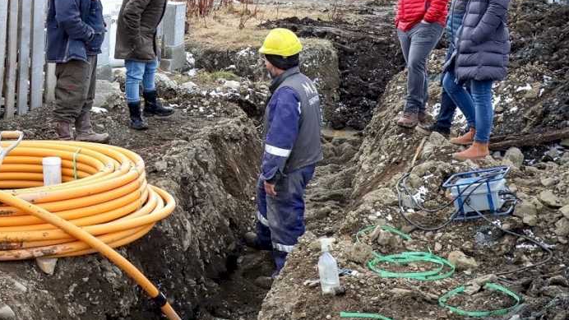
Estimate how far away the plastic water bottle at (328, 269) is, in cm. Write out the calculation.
Edges: (324, 238), (331, 294)
Physical span ≈ 33.3 cm
Span in the image = √((331 − 324)² + (294 − 238)²) = 56 px
Focal length ≈ 790 px
Distance = focal length × physical span / span in the image = 790 × 33.3 / 56 = 469.8 cm
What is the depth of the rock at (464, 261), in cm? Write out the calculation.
Edges: (448, 253), (475, 268)
Physical span ≈ 20.0 cm
Span in the image = √((475 − 448)² + (268 − 253)²) = 31 px
Distance = focal length × physical span / span in the image = 790 × 20.0 / 31 = 509.7 cm
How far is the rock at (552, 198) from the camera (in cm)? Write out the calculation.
Edges: (542, 190), (559, 208)
Physical span ≈ 17.0 cm
Span in the image = √((559 − 542)² + (208 − 190)²) = 25 px
Distance = focal length × physical span / span in the image = 790 × 17.0 / 25 = 537.2 cm
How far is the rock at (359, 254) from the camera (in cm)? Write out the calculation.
Edges: (347, 253), (372, 253)
Physical span ≈ 16.3 cm
Span in the image = 372 − 347 = 25 px
Distance = focal length × physical span / span in the image = 790 × 16.3 / 25 = 515.1 cm
